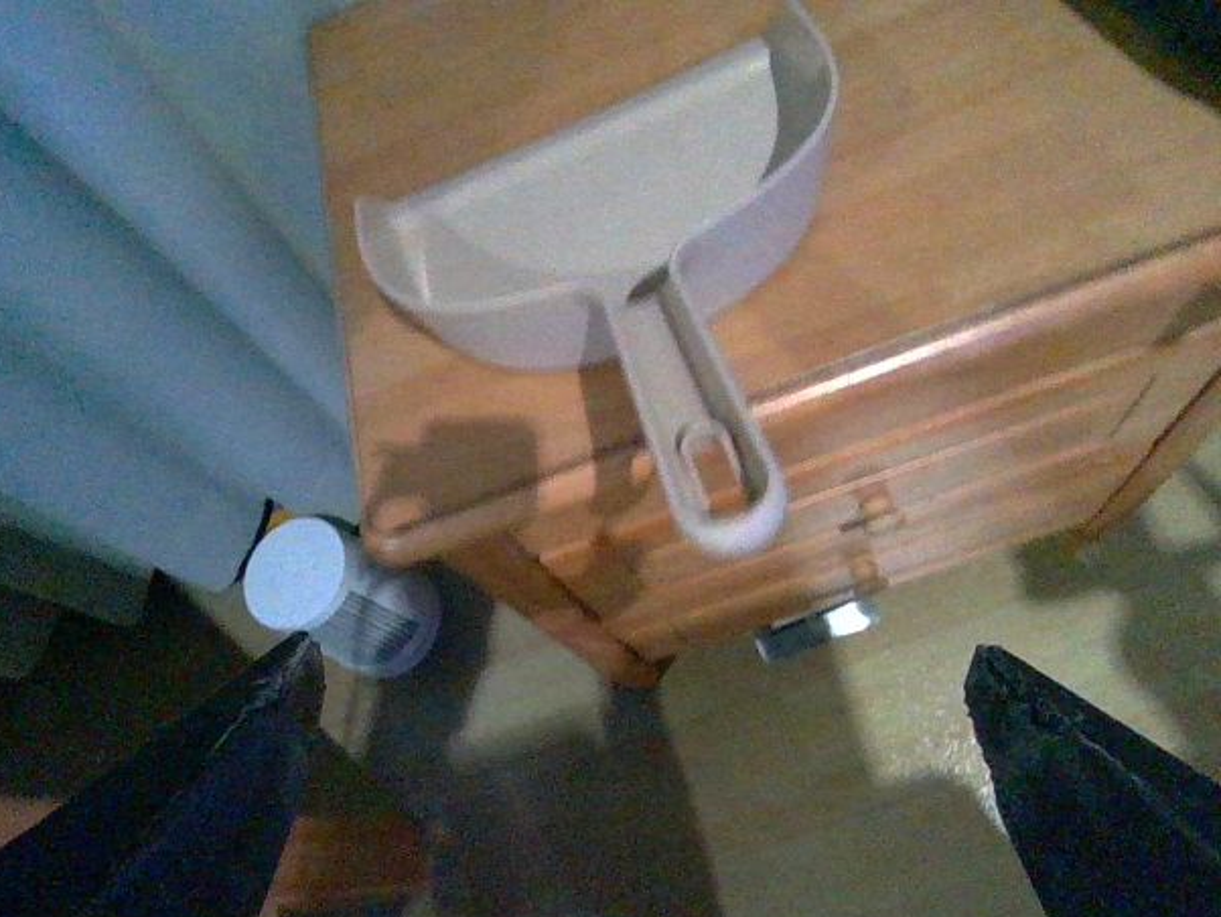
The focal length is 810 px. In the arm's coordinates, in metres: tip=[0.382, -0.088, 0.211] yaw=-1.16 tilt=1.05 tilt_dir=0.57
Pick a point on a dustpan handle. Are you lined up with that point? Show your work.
Dustpan handle: pixel (690, 404)
Going straight down, the gripper lands at: (789, 903)
Offset right in the image ≈ -0.001 m
Offset up in the image ≈ 0.117 m
Image right, in the arm's axes = (cos(yaw), sin(yaw)) = (cos(-1.16), sin(-1.16)) = (0.399, -0.917)
Image up, in the arm's axes = (-sin(yaw), cos(yaw)) = (0.917, 0.399)
Move = offset right × image right + offset up × image up = -0.001 × (0.399, -0.917) + 0.117 × (0.917, 0.399) = (0.107, 0.048) m
New position = tip + move = (0.382, -0.088) + (0.107, 0.048) = (0.489, -0.040) m
Length of the move = √(0.107² + 0.048²) = 0.117 m
Lined up (within 0.02 m)? 0.117 ≥ 0.02, so no
